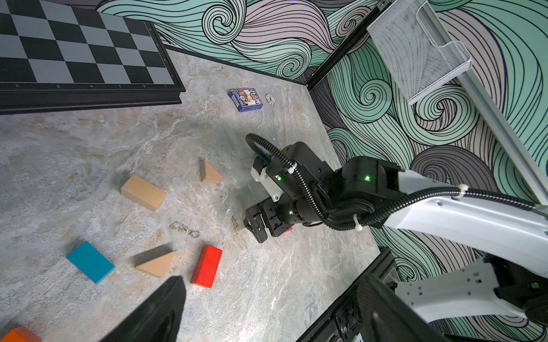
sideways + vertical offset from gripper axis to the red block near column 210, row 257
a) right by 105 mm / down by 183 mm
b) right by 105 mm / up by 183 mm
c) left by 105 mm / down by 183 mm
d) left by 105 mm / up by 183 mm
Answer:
c)
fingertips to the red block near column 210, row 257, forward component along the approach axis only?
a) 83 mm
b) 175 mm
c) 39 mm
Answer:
b)
